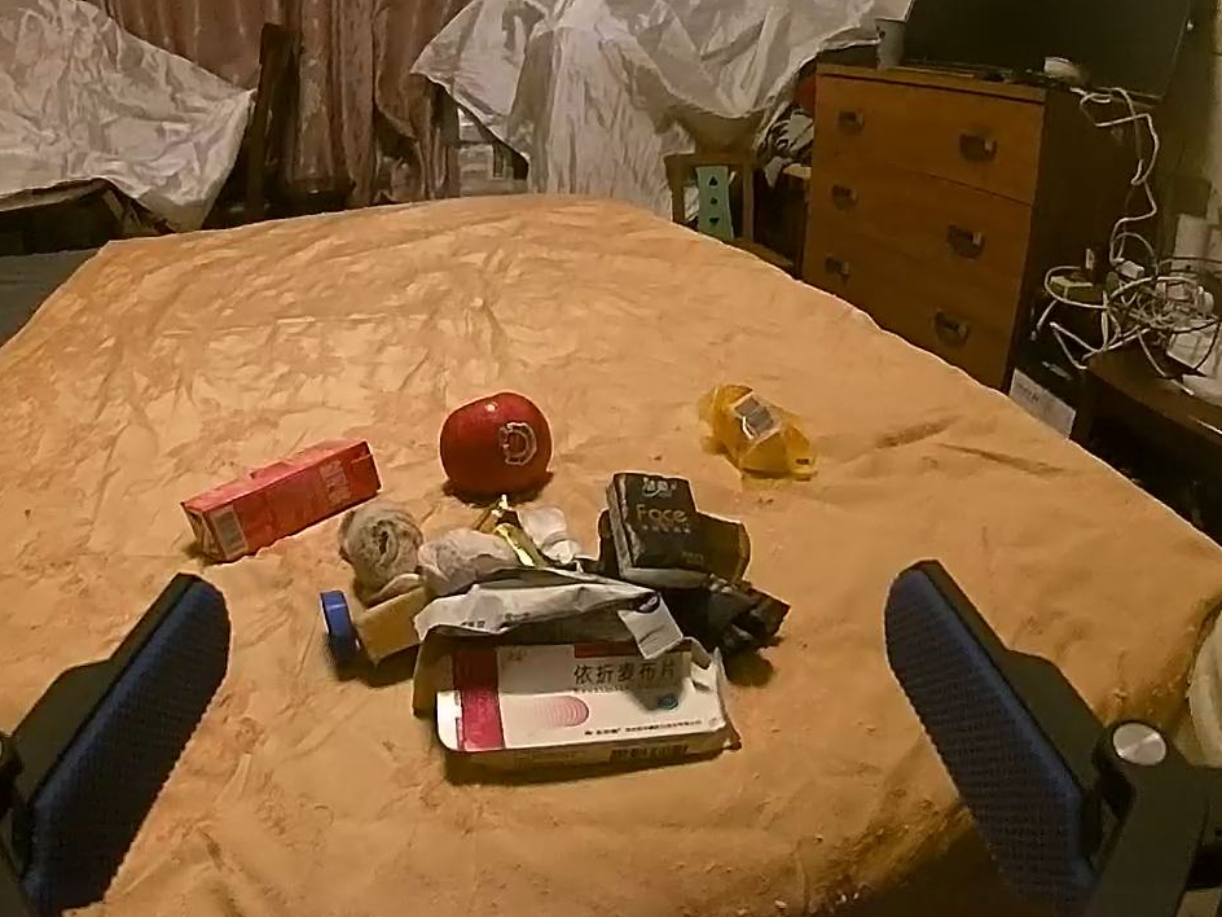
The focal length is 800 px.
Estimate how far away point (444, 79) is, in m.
2.396
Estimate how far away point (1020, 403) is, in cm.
133.6
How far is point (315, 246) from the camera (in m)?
1.316
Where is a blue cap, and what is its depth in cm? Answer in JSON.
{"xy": [342, 636], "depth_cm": 40.7}
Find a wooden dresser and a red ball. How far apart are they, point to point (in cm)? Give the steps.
Wooden dresser: pixel (945, 192), depth ≈ 149.1 cm
Red ball: pixel (492, 443), depth ≈ 53.9 cm
Gap across the image ≈ 94.0 cm
Depth gap = 149.1 - 53.9 = 95.2 cm
Straight-line distance = √(gap across the image² + depth gap²) = √(94.0² + 95.2²) = 133.8 cm
